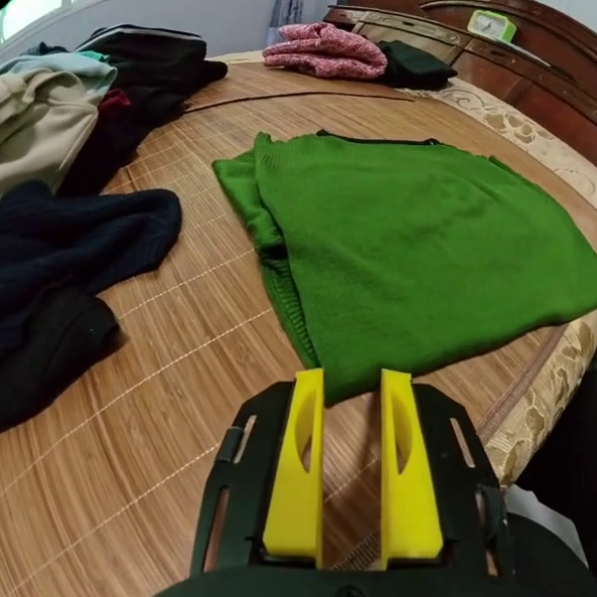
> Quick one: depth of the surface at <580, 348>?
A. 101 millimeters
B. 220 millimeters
B
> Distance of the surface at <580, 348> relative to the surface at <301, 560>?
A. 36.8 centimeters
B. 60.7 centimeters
A
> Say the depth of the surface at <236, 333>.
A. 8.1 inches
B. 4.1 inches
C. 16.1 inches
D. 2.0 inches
A
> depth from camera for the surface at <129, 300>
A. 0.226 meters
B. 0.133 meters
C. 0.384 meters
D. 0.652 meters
A
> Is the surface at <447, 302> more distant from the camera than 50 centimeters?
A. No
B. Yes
A
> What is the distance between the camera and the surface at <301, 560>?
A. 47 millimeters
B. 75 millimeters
A
